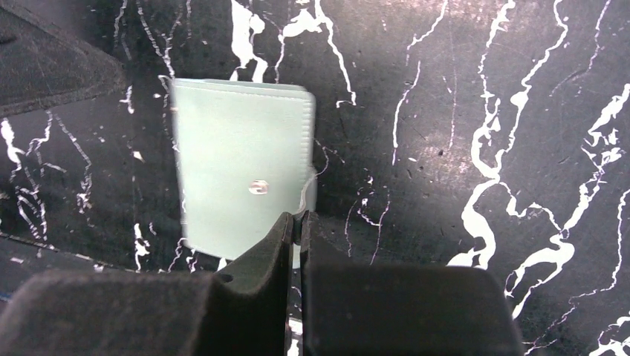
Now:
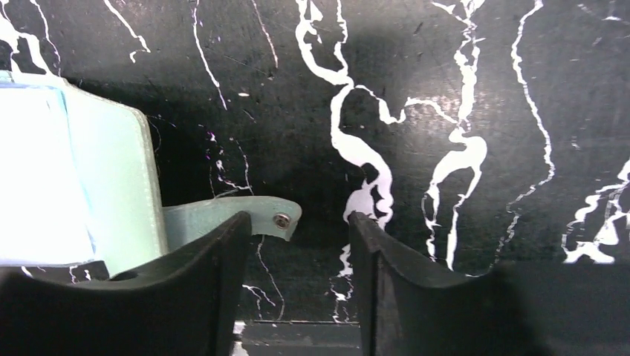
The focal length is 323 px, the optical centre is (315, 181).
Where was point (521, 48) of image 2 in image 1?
[628, 196]
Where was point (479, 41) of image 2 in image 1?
[601, 183]
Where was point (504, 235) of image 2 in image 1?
[558, 318]
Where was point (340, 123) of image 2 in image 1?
[475, 203]
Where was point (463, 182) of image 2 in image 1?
[545, 271]
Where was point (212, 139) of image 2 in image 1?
[370, 181]
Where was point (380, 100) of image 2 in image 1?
[513, 197]
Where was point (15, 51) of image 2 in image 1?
[242, 67]
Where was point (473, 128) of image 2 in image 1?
[570, 237]
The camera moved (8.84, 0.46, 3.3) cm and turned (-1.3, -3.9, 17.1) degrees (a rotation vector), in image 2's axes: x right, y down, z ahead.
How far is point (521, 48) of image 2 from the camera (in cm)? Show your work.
Same point in image 1: (628, 196)
Lens distortion: small
With the camera's turn undone = (628, 196) rotated by (1.3, 3.9, -17.1) degrees = (663, 87)
Shift in x = 663 - 521 = 142 px
Pixels from centre = 663 - 315 = 348 px
Depth = (focal length × move right - pixels from centre × move ahead) / shift = (323 × 8.84 - 348 × 3.3) / 142 = (2855.32 - 1148.4) / 142 = 1706.92 / 142 = 12.0 cm
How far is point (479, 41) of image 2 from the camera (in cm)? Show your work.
Same point in image 1: (601, 183)
Lens distortion: small
With the camera's turn undone = (601, 183) rotated by (1.3, 3.9, -17.1) degrees = (629, 82)
Shift in x = 629 - 479 = 150 px
Pixels from centre = 629 - 315 = 314 px
Depth = (focal length × move right - pixels from centre × move ahead) / shift = (323 × 8.84 - 314 × 3.3) / 150 = (2855.32 - 1036.2) / 150 = 1819.12 / 150 = 12.1 cm
